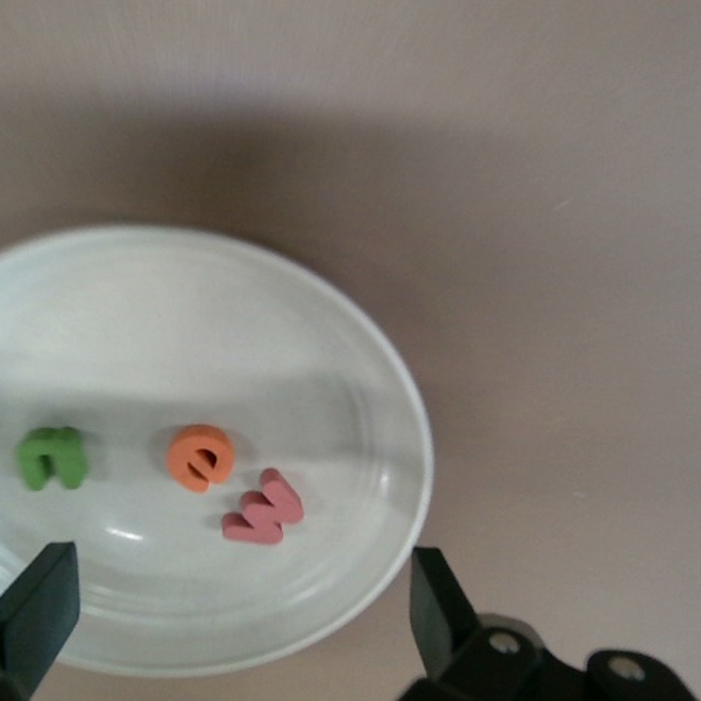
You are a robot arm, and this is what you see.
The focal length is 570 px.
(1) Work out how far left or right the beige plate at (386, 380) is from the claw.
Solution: Roughly 46 millimetres to the right for the beige plate at (386, 380).
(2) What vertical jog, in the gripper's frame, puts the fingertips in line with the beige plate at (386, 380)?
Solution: The up/down offset of the beige plate at (386, 380) from the tool axis, in gripper coordinates, is 45 millimetres up.
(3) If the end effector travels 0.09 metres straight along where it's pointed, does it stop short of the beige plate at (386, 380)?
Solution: No
